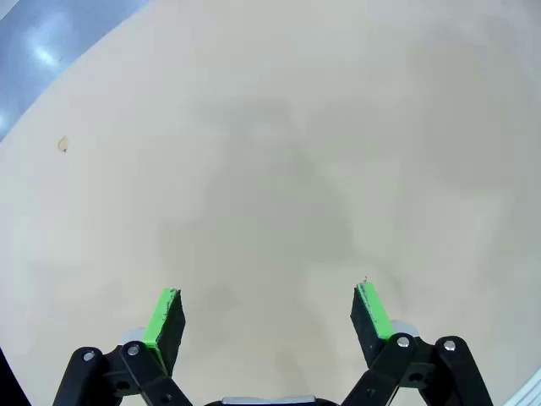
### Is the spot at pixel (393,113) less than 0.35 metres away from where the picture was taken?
Yes

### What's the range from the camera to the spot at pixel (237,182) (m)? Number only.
0.254

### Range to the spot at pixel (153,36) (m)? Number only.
0.284

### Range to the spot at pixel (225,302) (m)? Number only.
0.243

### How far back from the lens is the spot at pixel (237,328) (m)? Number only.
0.239

